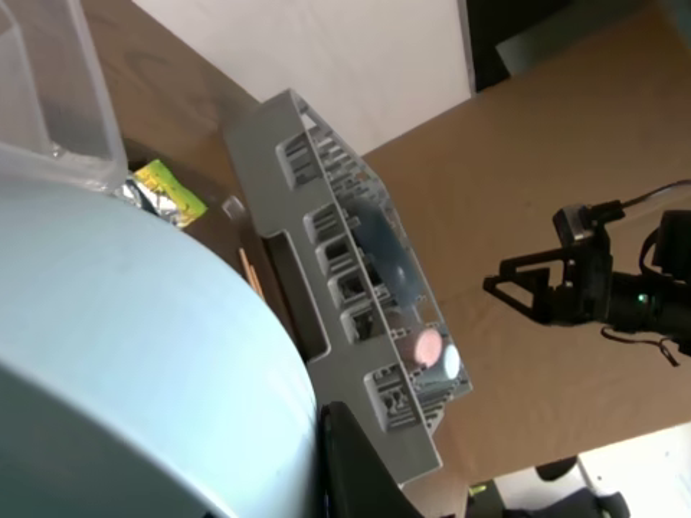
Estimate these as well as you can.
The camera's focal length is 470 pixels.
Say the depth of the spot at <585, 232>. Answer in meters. The camera is 0.512 meters from the spot at <585, 232>.
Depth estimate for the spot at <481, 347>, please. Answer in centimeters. 109.2 centimeters from the camera.
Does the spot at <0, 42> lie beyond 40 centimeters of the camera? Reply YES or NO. NO.
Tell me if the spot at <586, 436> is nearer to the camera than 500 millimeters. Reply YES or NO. NO.
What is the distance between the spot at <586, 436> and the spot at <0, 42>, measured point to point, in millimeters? About 1155 millimeters apart.
